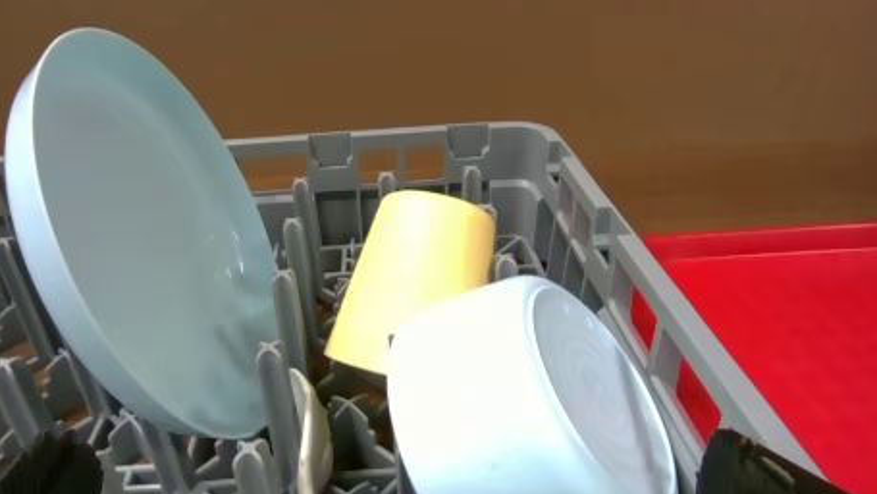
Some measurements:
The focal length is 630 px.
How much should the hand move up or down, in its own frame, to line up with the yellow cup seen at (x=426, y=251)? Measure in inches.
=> Down by 2.2 in.
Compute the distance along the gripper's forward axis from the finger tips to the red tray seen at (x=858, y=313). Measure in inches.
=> 10.1 in.
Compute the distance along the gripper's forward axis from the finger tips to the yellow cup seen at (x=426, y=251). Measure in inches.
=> 7.0 in.
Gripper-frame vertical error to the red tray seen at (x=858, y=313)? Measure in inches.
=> Down by 5.4 in.
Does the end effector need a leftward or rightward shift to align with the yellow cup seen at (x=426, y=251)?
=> Right.
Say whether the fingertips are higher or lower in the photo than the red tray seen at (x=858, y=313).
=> Lower.
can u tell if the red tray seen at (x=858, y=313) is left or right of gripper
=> Right.
